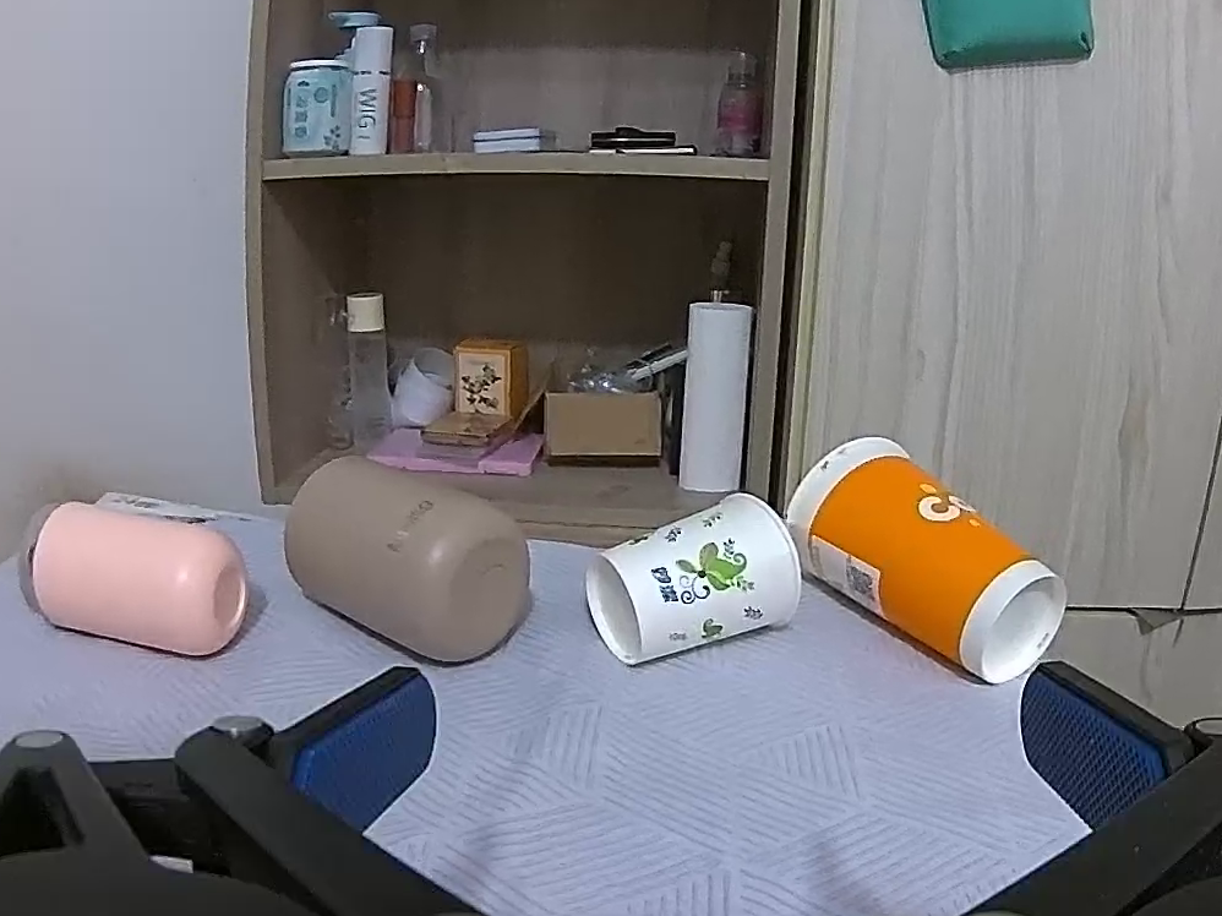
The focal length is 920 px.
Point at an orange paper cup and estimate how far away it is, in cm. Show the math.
Location: (921, 576)
Edges: (880, 620), (971, 509)
Size in pixels = √((971 − 880)² + (620 − 509)²) = 144 px
Real size ≈ 7.0 cm
Distance from the camera = focal length × real size / size in pixels = 920 × 7.0 / 144 = 44.7 cm
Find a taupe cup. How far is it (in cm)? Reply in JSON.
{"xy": [407, 559], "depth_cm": 36.5}
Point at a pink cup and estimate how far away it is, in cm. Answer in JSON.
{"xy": [138, 579], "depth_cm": 34.8}
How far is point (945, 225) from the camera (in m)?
0.680
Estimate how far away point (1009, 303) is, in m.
0.697
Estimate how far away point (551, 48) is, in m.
0.942
